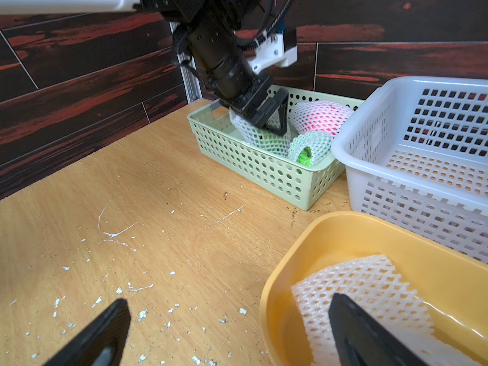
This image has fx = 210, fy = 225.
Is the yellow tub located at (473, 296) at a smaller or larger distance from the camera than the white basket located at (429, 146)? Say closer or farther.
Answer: closer
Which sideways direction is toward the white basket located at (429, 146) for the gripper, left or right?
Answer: right
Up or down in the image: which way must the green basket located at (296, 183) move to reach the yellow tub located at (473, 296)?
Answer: down
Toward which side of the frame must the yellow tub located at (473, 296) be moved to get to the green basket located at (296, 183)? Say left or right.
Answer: left
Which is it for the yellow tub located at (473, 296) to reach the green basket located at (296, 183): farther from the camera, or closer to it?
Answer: farther
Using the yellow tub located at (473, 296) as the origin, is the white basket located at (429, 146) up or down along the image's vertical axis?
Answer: up
